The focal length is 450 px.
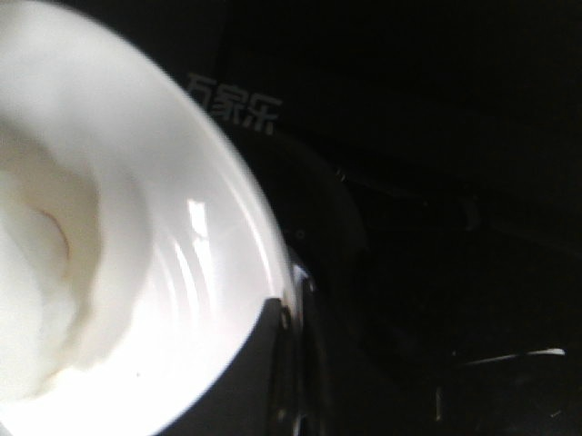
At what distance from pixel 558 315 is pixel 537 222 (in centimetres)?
3.3

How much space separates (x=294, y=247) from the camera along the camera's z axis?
17.2 centimetres

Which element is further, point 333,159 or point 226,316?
point 333,159

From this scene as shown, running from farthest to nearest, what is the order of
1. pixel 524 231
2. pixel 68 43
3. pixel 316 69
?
pixel 316 69 > pixel 524 231 > pixel 68 43

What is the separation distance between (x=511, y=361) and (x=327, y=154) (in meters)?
0.099

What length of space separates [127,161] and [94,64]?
30 mm

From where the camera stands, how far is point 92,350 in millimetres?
159

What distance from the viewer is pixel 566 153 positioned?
0.155 m

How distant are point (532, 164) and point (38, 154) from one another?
16.8 centimetres

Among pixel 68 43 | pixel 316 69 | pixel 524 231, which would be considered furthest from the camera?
pixel 316 69

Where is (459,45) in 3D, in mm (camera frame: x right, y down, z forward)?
(63, -59, 165)

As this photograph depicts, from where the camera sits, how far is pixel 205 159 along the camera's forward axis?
13.9cm

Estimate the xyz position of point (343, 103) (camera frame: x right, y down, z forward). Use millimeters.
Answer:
(22, -41, 176)

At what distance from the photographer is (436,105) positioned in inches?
6.56

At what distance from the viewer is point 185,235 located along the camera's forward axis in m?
0.146

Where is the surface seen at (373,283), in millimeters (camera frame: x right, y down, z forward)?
(32, 29, 171)

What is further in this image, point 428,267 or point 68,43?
point 428,267

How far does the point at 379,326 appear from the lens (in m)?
0.169

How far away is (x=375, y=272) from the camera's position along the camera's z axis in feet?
0.560

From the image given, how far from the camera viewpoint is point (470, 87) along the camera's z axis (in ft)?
0.537

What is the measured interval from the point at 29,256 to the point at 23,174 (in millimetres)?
28

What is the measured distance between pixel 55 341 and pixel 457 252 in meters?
0.148
